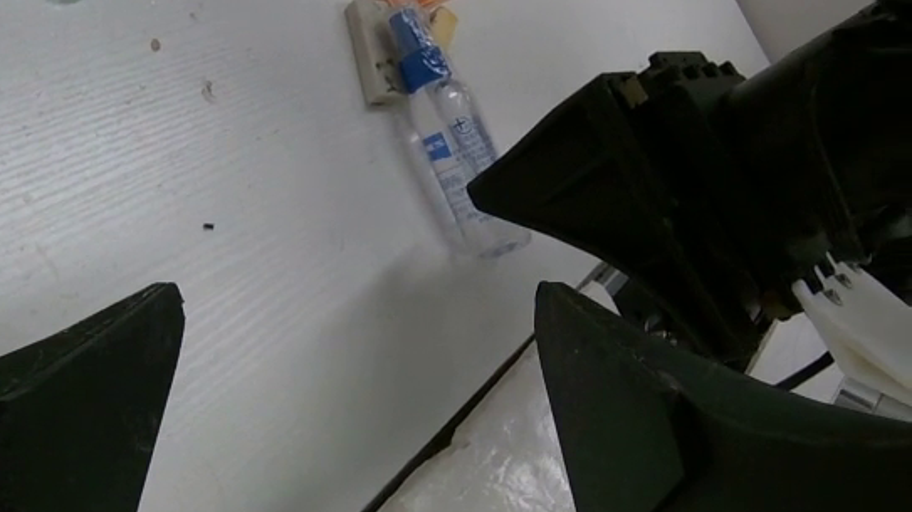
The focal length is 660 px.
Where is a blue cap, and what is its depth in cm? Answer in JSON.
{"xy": [425, 64], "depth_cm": 31.9}
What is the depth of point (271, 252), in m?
0.28
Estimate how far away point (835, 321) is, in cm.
19.3
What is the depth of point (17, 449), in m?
0.09
